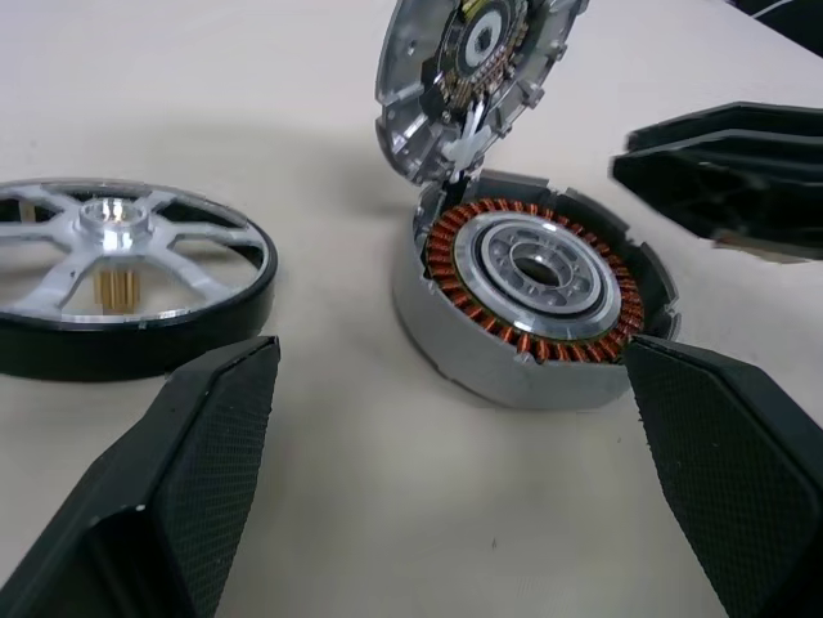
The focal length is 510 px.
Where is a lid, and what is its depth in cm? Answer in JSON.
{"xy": [733, 170], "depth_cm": 12.8}
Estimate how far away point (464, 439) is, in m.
0.145
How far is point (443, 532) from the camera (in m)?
0.125
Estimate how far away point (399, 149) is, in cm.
15.1
